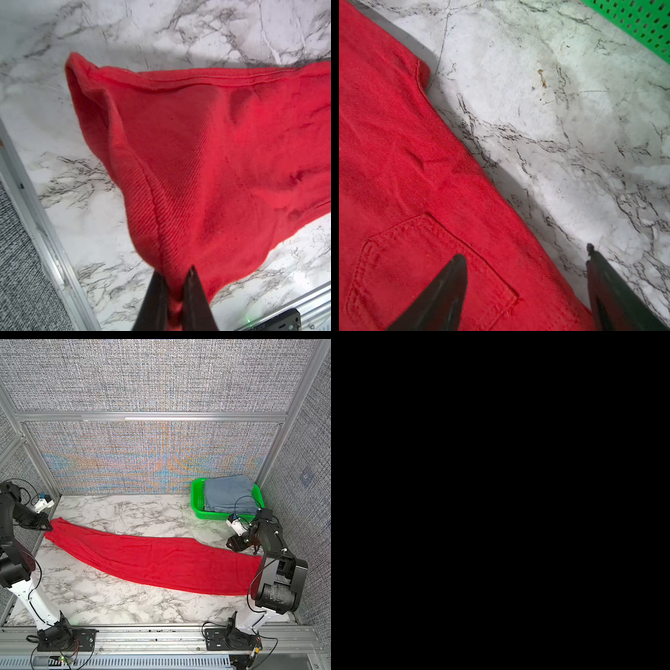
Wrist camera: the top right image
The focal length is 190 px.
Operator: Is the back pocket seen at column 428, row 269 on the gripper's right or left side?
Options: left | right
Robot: left
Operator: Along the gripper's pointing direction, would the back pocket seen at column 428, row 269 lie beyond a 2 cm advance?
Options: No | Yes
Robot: Yes
